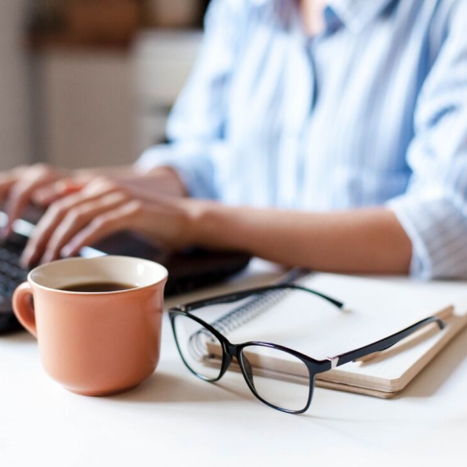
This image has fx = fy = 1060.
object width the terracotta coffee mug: 9.4 cm
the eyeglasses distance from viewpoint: 67.6 cm
